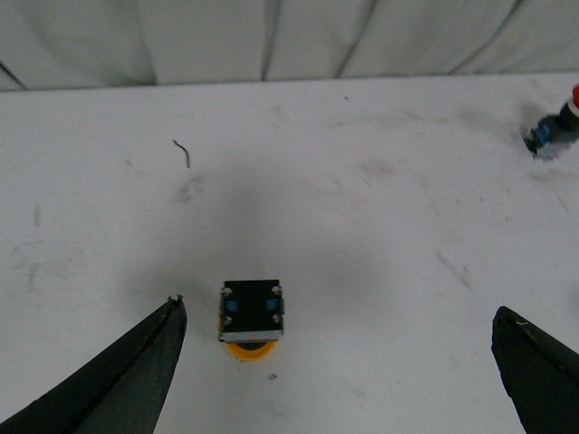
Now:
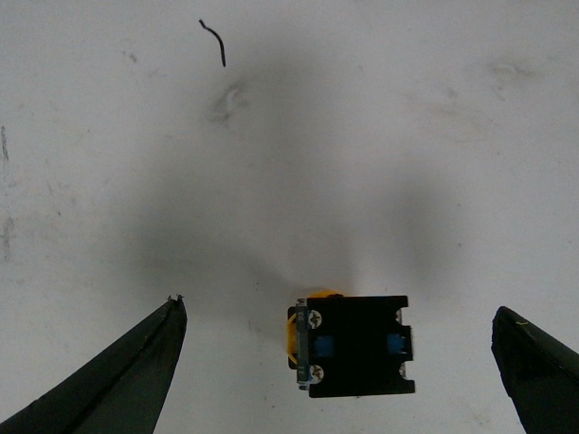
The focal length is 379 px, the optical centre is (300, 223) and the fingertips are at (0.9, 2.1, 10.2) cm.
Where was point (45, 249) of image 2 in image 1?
[58, 283]
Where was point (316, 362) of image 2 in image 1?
[228, 314]
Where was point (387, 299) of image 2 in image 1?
[268, 281]
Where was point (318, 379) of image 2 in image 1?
[228, 322]
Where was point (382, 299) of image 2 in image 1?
[266, 281]
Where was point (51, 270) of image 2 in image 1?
[61, 297]
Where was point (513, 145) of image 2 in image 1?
[378, 214]
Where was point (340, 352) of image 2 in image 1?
[241, 309]
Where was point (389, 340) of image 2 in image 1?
[268, 303]
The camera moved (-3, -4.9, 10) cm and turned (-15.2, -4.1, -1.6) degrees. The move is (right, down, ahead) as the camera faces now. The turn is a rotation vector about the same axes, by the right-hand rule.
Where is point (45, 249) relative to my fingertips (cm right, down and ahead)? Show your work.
In image 1: (58, 283)
Lens distortion: small
With the camera's turn undone = (58, 283) rotated by (15.2, 4.1, 1.6) degrees = (95, 175)
Shift in y = 175 - 249 = -74 px
Pixels from centre = 175 - 223 = -48 px
Depth = (focal length · move down - pixels from centre · move ahead) / shift = (379 · (-4.9) - (-48) · 10) / (-74) = (-1857.1 - (-480)) / (-74) = -1377.1 / (-74) = 18.6 cm
Right of the camera ≈ -12.7 cm
Down from the camera ≈ 1.3 cm
From the fingertips = (right, down, depth) - fingertips = (-12.7, 1.3, 18.6) - (0.9, 2.1, 10.2) = (-13.6, -0.8, 8.4) cm
If I closed now, would that point be between the fingertips? no
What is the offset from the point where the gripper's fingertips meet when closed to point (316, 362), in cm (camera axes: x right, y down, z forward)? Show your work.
In image 1: (228, 314)
Lens distortion: small
With the camera's turn undone = (228, 314) rotated by (15.2, 4.1, 1.6) degrees = (256, 210)
Shift in y = 210 - 362 = -152 px
Pixels from centre = 210 - 223 = -13 px
Depth = (focal length · move down - pixels from centre · move ahead) / shift = (379 · (-4.9) - (-13) · 10) / (-152) = (-1857.1 - (-130)) / (-152) = -1727.1 / (-152) = 11.4 cm
Right of the camera = (x - centre x) · depth / focal length = (316 - 300) · 11.4 / 379 = 0.5 cm
Down from the camera = (y - centre y) · depth / focal length = (362 - 223) · 11.4 / 379 = 4.2 cm
From the fingertips = (right, down, depth) - fingertips = (0.5, 4.2, 11.4) - (0.9, 2.1, 10.2) = (-0.4, 2.1, 1.2) cm
If I closed now, would that point be between the fingertips? no
